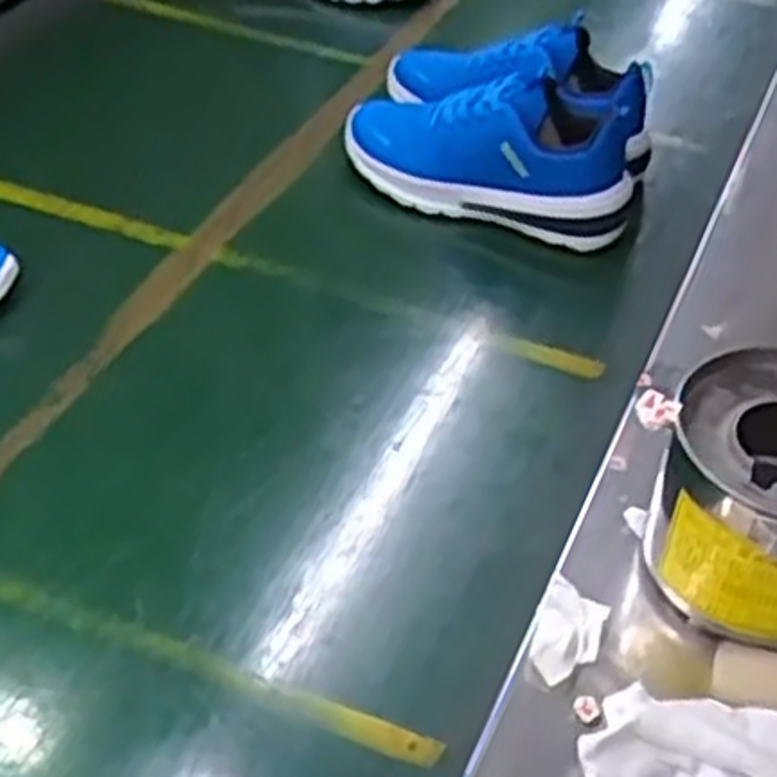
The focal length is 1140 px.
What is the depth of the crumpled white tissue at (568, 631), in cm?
65.5
